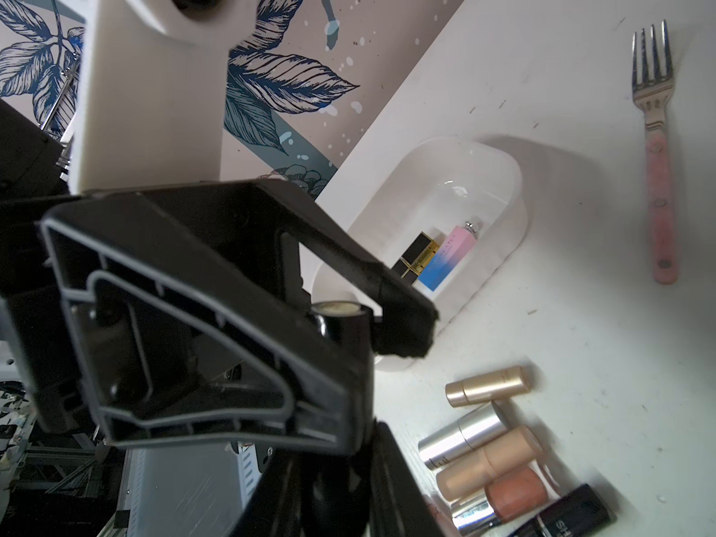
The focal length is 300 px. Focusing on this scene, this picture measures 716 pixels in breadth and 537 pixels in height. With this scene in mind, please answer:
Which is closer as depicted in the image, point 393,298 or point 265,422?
point 265,422

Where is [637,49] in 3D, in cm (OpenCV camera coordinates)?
(25.0, -18.4, 29.2)

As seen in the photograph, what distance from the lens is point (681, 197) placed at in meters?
0.24

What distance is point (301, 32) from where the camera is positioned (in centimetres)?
51.3

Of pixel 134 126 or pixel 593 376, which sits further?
pixel 593 376

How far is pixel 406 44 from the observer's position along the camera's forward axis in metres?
0.60

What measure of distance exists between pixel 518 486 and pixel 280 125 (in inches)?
23.34

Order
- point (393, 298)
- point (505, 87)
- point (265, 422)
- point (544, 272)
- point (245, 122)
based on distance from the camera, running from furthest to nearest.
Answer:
1. point (245, 122)
2. point (505, 87)
3. point (544, 272)
4. point (393, 298)
5. point (265, 422)

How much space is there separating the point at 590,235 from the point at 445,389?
0.566 ft

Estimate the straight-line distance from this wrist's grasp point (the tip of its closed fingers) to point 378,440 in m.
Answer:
0.02

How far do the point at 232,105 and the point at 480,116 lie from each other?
410 millimetres

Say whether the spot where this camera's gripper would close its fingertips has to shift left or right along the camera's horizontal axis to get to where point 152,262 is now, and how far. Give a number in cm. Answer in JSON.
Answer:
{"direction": "left", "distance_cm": 3.6}

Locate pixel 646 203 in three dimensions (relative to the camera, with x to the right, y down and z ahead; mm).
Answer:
(225, -48, 256)

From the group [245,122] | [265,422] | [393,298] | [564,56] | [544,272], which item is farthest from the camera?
[245,122]

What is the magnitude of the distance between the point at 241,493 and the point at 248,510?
45.1 cm

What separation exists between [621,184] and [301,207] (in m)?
0.29

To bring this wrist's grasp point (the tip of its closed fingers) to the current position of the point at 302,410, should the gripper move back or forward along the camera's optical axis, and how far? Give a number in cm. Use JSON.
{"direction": "back", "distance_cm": 3.3}

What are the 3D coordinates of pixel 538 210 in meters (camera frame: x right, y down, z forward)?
(0.173, -0.053, 0.308)

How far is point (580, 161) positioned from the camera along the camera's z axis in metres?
0.30

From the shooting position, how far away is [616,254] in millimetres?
255

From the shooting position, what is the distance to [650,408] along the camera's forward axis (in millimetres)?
211

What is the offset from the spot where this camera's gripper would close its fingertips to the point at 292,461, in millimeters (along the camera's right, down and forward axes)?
(-9, -5, -20)

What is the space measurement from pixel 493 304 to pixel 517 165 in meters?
0.12

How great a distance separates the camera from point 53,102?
41.4 centimetres

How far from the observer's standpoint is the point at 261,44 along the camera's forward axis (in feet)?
1.63

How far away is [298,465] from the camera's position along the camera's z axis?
0.07 meters

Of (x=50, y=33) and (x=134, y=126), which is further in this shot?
(x=50, y=33)
